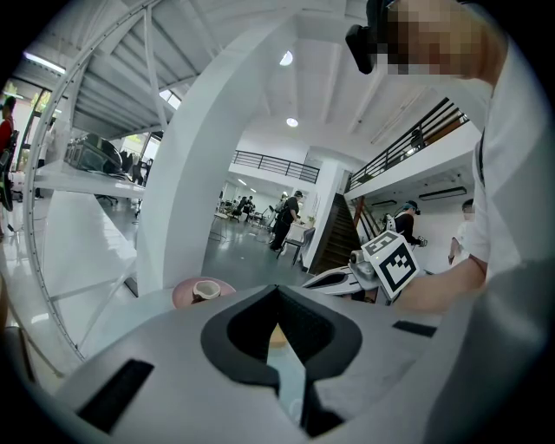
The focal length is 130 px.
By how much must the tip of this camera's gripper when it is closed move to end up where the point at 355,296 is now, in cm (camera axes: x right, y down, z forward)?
(11.3, 6.3, 5.9)

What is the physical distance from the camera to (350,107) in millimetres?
4157

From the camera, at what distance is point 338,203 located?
15.658 feet

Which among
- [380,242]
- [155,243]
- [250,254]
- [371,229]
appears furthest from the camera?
[371,229]

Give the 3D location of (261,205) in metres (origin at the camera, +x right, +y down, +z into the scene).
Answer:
(-0.728, -0.752, 6.158)

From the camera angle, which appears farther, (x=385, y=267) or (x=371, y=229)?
(x=371, y=229)

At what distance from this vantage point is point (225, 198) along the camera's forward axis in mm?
5637

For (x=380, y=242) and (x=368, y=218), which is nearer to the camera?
(x=380, y=242)

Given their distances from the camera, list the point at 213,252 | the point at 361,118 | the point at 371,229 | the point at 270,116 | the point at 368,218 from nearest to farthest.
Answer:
the point at 213,252, the point at 371,229, the point at 368,218, the point at 361,118, the point at 270,116

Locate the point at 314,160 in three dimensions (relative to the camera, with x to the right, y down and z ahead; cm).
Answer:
(186.5, -298.9, 605.2)

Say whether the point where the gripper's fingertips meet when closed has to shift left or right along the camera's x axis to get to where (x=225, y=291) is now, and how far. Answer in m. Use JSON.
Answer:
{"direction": "left", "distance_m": 0.224}

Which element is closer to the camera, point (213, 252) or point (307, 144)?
point (213, 252)

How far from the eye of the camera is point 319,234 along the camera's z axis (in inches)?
85.67

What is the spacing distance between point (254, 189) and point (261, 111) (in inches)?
167.59

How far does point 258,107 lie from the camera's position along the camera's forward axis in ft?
17.780

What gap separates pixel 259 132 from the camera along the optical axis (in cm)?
604.6

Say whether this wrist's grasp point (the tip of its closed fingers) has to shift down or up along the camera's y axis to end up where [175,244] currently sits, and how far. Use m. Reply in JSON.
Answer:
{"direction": "down", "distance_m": 0.034}

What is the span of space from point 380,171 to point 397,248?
469.5cm

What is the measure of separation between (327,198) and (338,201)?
3.155 m

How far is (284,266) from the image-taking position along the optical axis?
2.311 metres

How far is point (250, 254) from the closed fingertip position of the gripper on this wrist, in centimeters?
247.4

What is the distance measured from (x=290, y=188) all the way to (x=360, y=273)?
6.058m

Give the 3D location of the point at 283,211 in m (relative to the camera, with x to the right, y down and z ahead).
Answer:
(0.145, -0.223, 2.975)

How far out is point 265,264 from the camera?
2.235 m

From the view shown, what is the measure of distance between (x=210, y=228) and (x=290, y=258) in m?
2.336

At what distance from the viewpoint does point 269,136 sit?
19.809ft

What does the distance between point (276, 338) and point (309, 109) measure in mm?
7631
